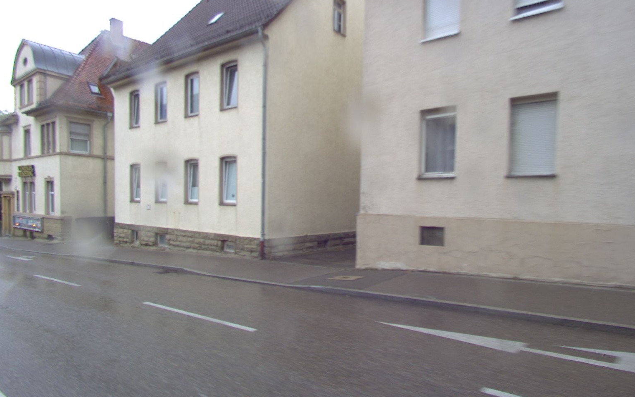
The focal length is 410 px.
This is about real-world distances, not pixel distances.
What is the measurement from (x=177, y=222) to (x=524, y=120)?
40.2 ft

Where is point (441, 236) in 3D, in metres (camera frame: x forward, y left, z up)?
(9.04, -2.72, -0.83)

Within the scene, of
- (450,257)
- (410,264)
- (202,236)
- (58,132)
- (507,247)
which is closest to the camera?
(507,247)

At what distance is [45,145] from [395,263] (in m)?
23.8

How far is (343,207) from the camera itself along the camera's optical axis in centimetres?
1550

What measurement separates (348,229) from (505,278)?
818cm

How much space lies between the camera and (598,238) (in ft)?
23.3

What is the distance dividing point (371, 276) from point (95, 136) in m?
21.4

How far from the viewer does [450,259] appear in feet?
28.7

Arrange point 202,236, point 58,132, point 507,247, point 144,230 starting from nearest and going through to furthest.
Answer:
point 507,247, point 202,236, point 144,230, point 58,132

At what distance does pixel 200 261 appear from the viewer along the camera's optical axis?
12832 millimetres

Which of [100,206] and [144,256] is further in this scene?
[100,206]

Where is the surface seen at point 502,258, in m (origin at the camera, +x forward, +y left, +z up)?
(8.11, -3.68, -1.16)

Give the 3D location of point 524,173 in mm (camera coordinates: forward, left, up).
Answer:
(8050, -4047, 479)

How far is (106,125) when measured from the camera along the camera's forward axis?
2497cm

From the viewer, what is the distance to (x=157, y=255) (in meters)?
14.8

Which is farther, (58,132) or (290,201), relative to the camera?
(58,132)

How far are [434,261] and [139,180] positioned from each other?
13310 mm

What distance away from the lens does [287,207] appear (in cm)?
1314

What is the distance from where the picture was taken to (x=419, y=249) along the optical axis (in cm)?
922

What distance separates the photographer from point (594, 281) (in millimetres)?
7108

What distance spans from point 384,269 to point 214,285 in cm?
677

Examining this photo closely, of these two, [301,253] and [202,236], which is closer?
[301,253]
